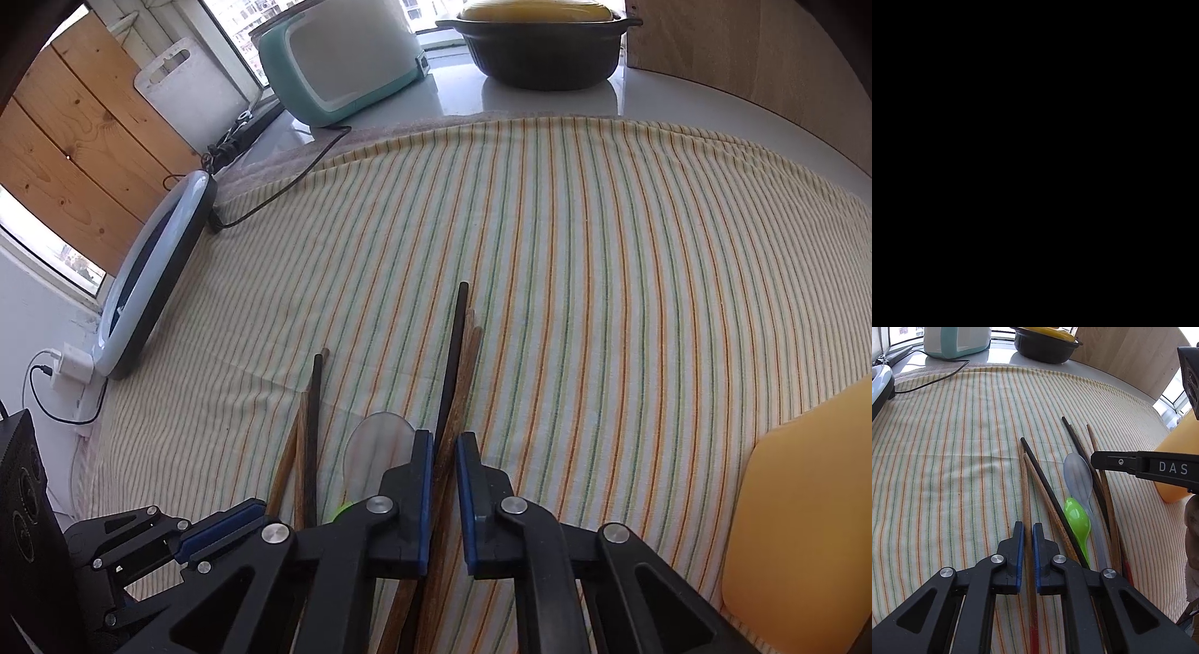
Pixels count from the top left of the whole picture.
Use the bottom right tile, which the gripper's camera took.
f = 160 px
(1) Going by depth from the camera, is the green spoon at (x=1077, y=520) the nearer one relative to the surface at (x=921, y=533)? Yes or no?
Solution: no
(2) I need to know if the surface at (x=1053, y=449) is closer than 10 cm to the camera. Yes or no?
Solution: no
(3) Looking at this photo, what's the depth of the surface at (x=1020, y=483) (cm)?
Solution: 14.2 cm
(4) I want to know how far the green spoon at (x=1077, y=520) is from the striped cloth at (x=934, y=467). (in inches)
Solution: 5.3 in
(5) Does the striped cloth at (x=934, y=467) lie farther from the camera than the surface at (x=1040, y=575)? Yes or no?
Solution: yes
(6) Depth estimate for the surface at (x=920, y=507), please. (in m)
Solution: 0.107 m
